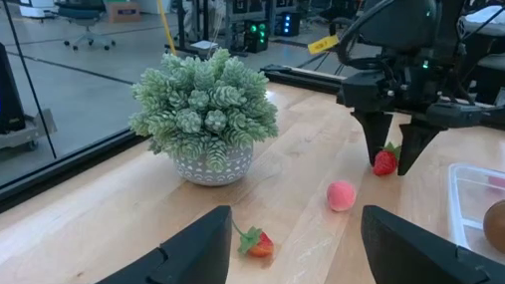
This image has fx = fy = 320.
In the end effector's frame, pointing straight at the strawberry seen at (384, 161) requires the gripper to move down.
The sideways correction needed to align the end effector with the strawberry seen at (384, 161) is 13.8 centimetres right.
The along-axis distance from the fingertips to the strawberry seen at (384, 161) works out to 30.1 centimetres.
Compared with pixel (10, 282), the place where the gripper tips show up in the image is higher.
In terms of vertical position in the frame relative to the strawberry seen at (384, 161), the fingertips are further down.
